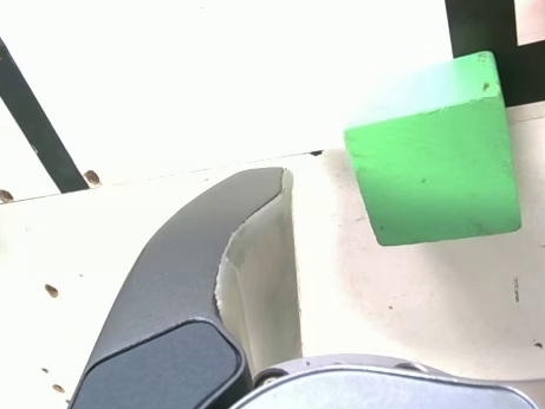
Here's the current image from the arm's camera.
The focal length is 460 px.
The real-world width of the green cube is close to 3.9 centimetres.
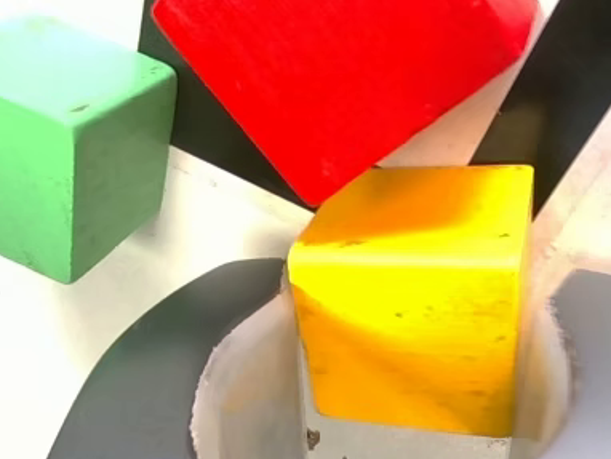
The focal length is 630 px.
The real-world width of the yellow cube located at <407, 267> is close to 4.0 centimetres.
